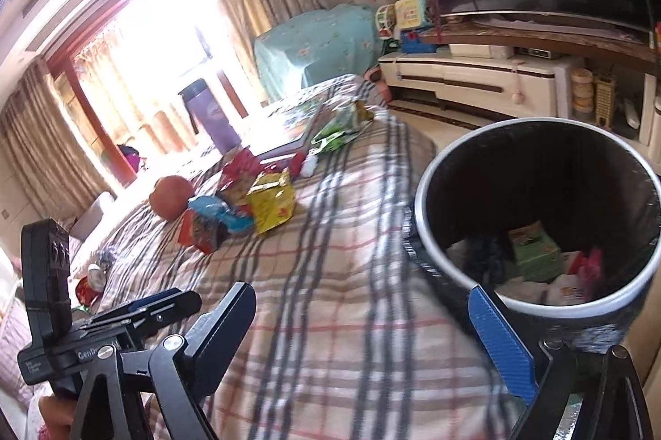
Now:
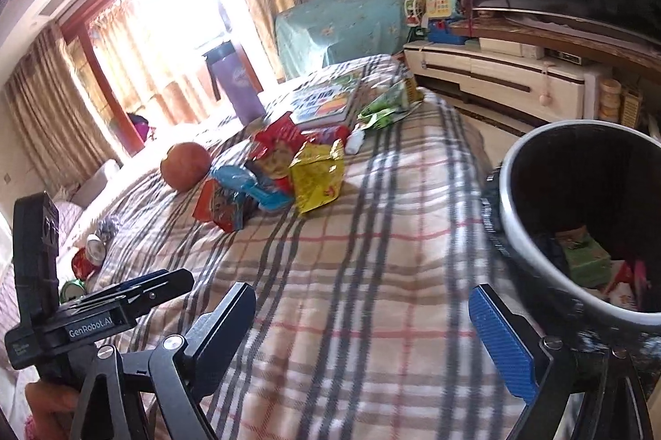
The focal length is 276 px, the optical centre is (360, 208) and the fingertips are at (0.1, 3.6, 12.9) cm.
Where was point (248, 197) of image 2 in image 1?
[221, 223]
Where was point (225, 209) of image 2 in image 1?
[203, 234]
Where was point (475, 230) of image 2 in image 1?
[394, 237]
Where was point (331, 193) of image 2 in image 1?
[284, 214]
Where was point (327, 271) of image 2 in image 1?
[278, 280]
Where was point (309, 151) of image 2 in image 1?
[263, 180]
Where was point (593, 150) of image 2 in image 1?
[532, 147]
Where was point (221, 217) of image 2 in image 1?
[201, 241]
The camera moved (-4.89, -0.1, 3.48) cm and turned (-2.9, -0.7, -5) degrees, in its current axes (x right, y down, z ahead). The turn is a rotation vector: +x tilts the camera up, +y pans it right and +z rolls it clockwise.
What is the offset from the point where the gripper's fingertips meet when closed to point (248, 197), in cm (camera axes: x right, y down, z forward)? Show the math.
Same point in image 1: (221, 223)
Lens distortion: too large to triangulate
Estimated depth ≈ 27.8 cm
Right of the camera ≈ -12.0 cm
Down from the camera ≈ -1.1 cm
From the fingertips = (right, down, depth) - fingertips = (-12.0, -1.1, 27.8) - (0.1, 3.6, 12.9) = (-12.1, -4.7, 14.9) cm
If I closed now, would that point be between the fingertips? no
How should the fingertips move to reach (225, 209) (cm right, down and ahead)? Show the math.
Same point in image 1: (203, 234)
Lens distortion: too large to triangulate
Estimated depth ≈ 27.9 cm
Right of the camera ≈ -14.9 cm
Down from the camera ≈ 0.2 cm
From the fingertips = (right, down, depth) - fingertips = (-14.9, 0.2, 27.9) - (0.1, 3.6, 12.9) = (-15.0, -3.4, 15.0) cm
If I closed now, would that point be between the fingertips? no
